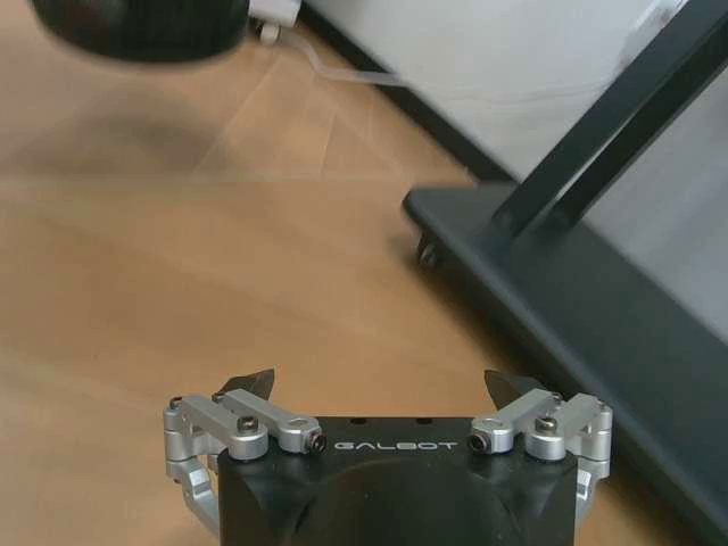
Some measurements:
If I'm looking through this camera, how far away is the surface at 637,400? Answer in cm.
43.4

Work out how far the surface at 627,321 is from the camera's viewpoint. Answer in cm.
55.9

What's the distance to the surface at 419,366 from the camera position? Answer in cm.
45.0

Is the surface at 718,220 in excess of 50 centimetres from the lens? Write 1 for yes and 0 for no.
1

